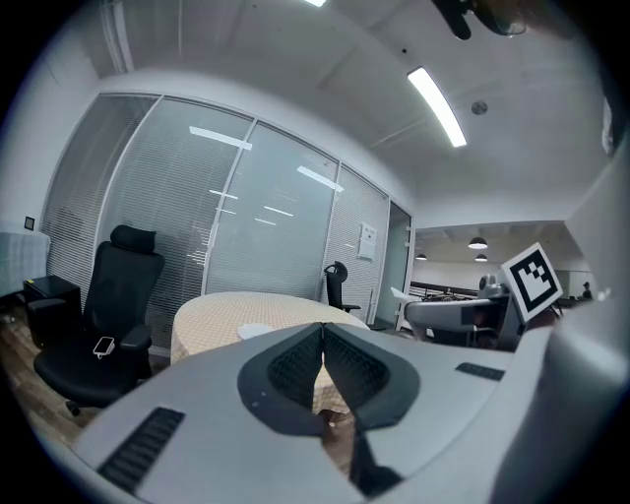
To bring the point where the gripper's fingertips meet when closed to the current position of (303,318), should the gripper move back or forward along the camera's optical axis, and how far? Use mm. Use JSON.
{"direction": "forward", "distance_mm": 663}

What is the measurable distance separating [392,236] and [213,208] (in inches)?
113.67

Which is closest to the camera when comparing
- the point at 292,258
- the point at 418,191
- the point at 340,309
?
the point at 340,309

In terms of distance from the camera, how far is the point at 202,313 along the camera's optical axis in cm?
53.3

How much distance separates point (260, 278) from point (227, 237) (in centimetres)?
43.8

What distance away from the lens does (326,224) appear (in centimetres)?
159.1

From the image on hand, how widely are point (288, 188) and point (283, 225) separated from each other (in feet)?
1.227

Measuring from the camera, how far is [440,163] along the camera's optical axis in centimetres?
234.7

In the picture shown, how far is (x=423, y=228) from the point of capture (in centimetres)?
256.1

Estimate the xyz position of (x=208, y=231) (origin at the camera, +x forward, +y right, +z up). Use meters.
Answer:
(1.026, -0.864, 0.159)

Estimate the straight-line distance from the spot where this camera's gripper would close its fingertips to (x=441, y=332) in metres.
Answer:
0.134

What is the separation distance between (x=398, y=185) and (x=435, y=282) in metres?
2.794

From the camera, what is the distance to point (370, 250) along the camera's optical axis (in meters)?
1.966

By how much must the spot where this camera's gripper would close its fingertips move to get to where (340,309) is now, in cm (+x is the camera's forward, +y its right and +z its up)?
(100.1, 17.5, -40.0)

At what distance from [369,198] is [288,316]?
1.873m

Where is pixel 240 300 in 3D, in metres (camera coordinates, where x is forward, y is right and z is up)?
(0.833, -0.468, -0.302)

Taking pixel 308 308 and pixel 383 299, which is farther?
pixel 383 299

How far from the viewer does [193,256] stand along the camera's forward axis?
97.2 centimetres

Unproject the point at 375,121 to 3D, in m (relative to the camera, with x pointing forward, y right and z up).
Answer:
(1.947, 0.998, 2.217)

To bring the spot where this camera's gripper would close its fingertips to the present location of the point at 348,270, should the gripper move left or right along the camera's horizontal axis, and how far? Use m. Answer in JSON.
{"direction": "right", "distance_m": 0.382}

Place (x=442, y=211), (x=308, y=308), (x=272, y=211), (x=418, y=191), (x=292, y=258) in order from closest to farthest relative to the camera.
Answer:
(x=308, y=308) → (x=272, y=211) → (x=292, y=258) → (x=442, y=211) → (x=418, y=191)

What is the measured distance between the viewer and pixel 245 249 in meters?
1.175

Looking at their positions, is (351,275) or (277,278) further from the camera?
(351,275)

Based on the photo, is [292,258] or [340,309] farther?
[292,258]

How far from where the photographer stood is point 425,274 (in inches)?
142.60

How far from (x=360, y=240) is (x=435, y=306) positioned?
179.3 cm

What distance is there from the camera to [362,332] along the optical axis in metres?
0.091
